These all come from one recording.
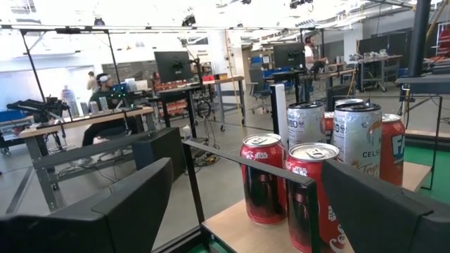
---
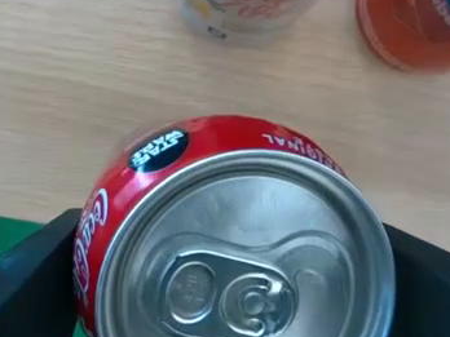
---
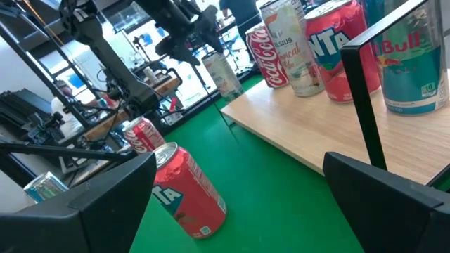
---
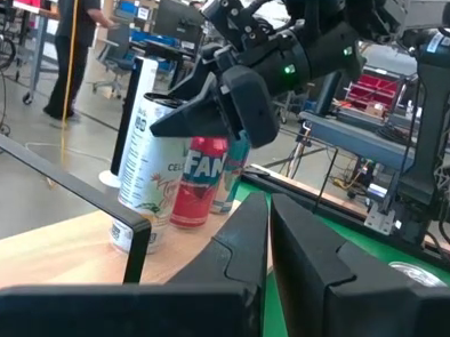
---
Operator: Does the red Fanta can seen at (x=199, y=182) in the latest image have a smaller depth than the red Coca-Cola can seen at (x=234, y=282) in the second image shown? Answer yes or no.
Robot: No
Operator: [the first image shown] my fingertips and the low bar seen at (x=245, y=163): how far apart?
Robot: 4.6 inches
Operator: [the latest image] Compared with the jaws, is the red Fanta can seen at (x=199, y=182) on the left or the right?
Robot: Left
